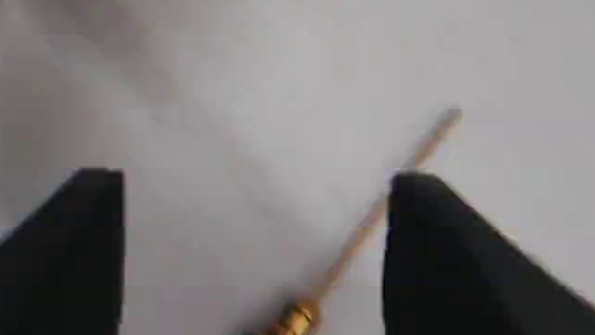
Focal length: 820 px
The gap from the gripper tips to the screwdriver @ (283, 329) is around 0.158 meters.
